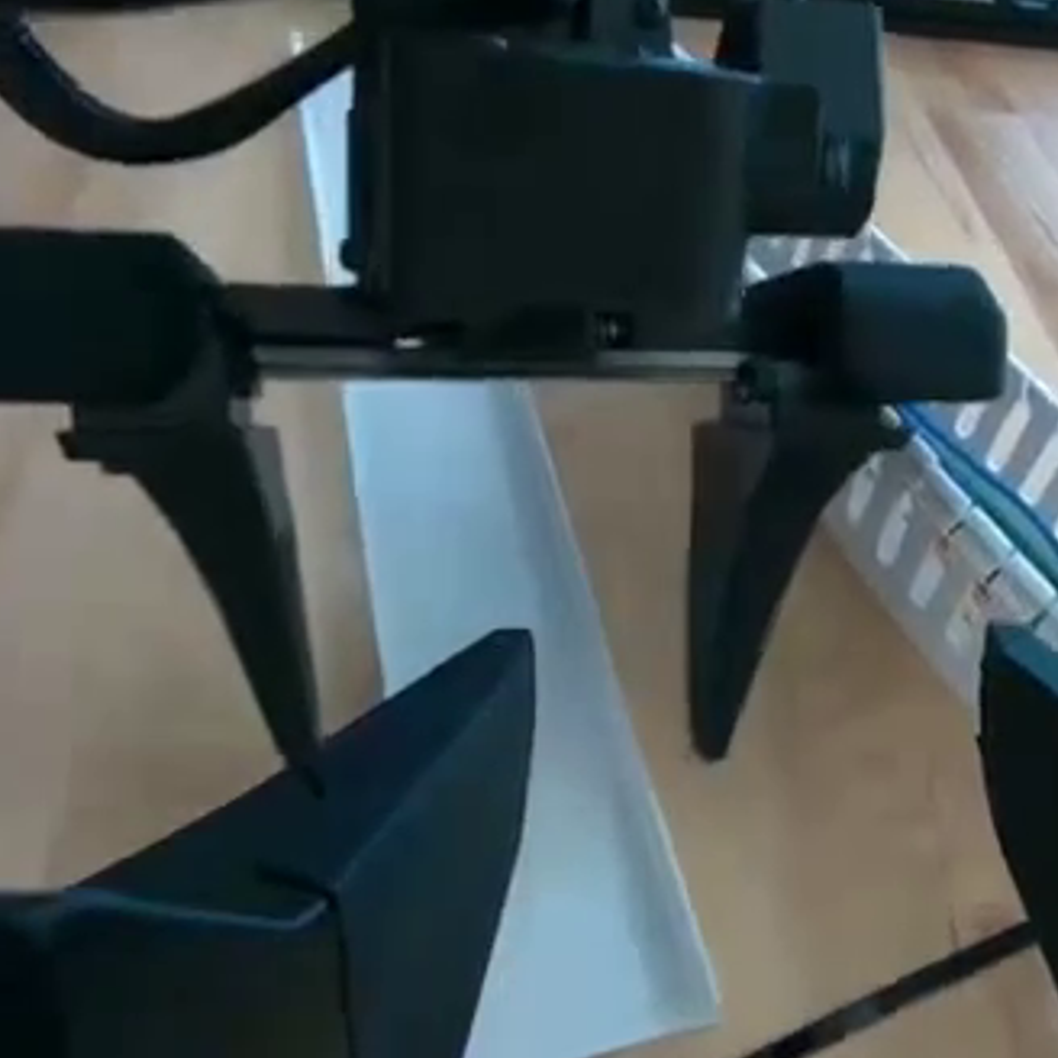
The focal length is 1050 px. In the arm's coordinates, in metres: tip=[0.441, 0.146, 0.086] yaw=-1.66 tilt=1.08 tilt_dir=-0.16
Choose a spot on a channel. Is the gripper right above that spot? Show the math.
Channel: pixel (588, 801)
Where the gripper would land: (661, 1005)
Gap right in the image ~ -0.017 m
Gap up in the image ~ 0.042 m
Image right, in the arm's axes = (cos(yaw), sin(yaw)) = (cos(-1.66), sin(-1.66)) = (-0.089, -0.996)
Image up, in the arm's axes = (-sin(yaw), cos(yaw)) = (0.996, -0.089)
Move = gap right * image right + gap up * image up = -0.017 * (-0.089, -0.996) + 0.042 * (0.996, -0.089) = (0.043, 0.013) m
Goal = tip + move = (0.441, 0.146) + (0.043, 0.013) = (0.484, 0.159) m
Distance to move = sqrt(0.043**2 + 0.013**2) = 0.045 m
Lined up (within 0.02 m)? 0.045 >= 0.02, so no
